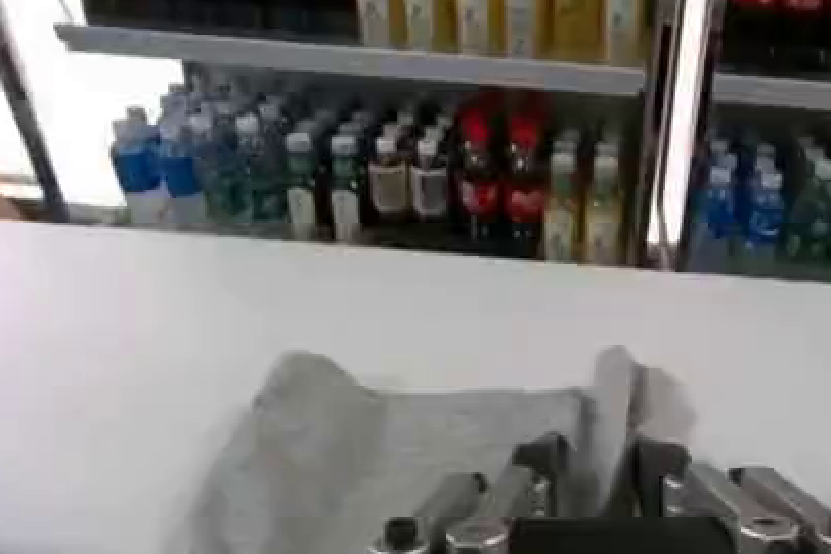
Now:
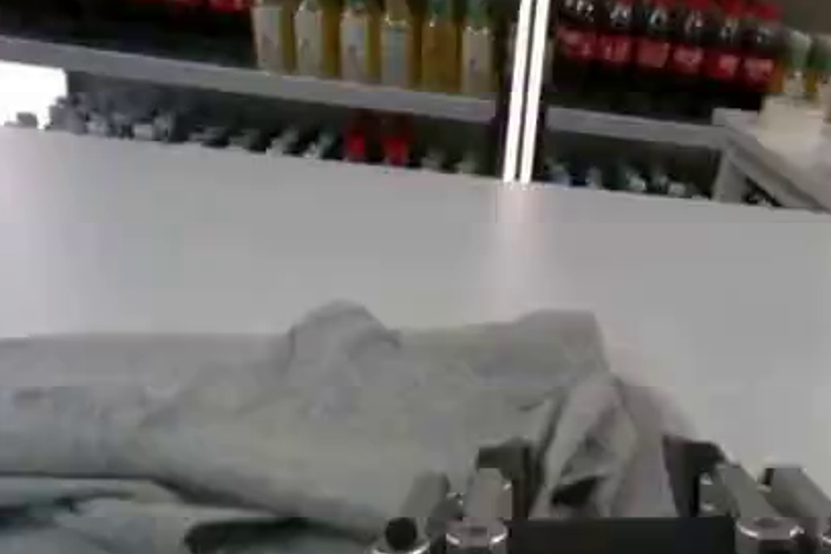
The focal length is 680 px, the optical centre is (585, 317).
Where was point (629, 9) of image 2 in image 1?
out of view
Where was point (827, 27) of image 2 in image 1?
out of view
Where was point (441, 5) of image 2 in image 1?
out of view
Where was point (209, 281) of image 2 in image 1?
out of view
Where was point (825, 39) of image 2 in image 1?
out of view
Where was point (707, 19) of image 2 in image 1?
out of view
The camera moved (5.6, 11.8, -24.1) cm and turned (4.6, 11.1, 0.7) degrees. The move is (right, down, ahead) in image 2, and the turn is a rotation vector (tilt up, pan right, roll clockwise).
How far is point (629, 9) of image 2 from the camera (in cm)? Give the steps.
Match in image 1: out of view, so can't triangulate
Estimated depth ≈ 124.3 cm
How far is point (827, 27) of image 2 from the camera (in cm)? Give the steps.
Match in image 1: out of view, so can't triangulate
Estimated depth ≈ 160.3 cm
